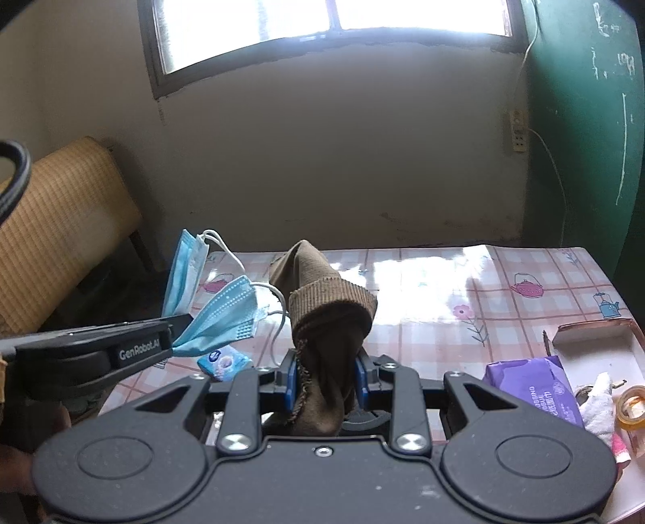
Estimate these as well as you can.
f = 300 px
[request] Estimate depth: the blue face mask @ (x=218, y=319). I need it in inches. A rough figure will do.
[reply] 7 in
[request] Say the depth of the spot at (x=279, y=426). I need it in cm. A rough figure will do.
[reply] 10 cm
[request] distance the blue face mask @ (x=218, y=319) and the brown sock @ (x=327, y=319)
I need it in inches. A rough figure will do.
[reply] 3 in
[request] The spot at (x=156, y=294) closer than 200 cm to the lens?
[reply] Yes
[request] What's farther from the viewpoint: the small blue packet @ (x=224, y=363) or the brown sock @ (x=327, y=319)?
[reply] The small blue packet
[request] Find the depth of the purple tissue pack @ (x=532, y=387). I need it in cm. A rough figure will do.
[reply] 22 cm
